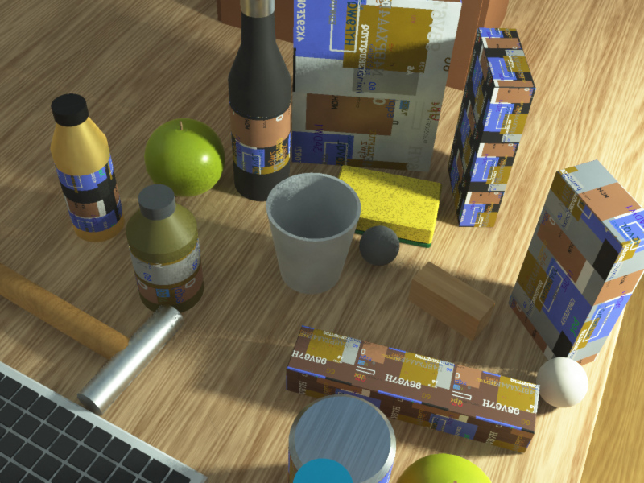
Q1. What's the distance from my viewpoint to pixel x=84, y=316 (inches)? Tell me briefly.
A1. Measured from the camera, pixel x=84, y=316 is 27.3 in away.

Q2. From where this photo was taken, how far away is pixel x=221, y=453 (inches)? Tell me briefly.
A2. Pixel x=221, y=453 lies at roughly 25.2 in from the camera.

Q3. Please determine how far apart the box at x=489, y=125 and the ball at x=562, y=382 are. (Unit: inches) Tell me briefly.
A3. The real-world distance between the box at x=489, y=125 and the ball at x=562, y=382 is approximately 9.3 in.

